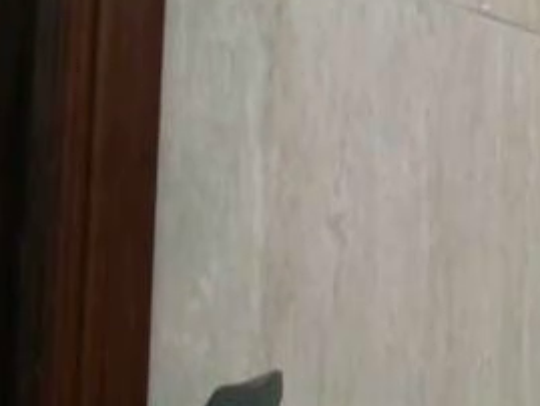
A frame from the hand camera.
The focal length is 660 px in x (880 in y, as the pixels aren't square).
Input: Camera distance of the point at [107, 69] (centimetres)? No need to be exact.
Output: Maybe 44 cm.
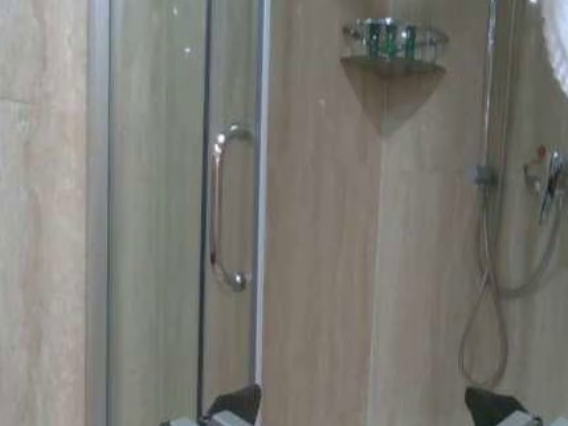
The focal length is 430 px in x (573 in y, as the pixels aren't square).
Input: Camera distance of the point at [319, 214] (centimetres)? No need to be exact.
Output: Maybe 122 cm.
